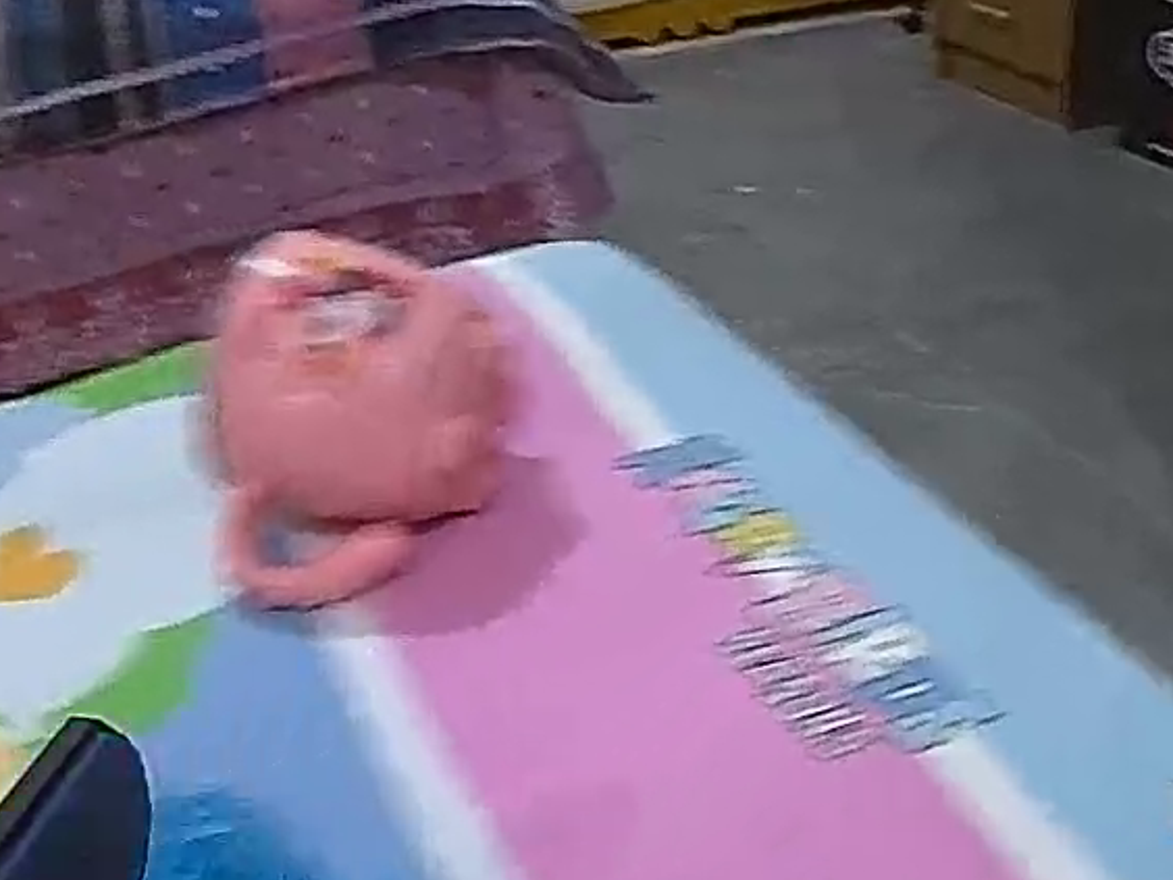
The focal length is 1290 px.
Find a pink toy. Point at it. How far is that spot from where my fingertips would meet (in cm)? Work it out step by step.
Where the fingertips would meet: at (660, 707), depth ≈ 13.1 cm
Pink toy: at (356, 394), depth ≈ 32.4 cm
Ahead = object depth - fingertip depth = 32.4 - 13.1 = 19.3 cm
Right of the fingertips ≈ -7.8 cm
Down from the fingertips ≈ -2.9 cm
Straight-line distance = sqrt(ahead^2 + right^2 + down^2) = sqrt(19.3^2 + (-7.8)^2 + (-2.9)^2) = 21.0 cm
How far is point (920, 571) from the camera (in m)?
0.327
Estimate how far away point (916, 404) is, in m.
1.329
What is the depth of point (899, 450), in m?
1.260
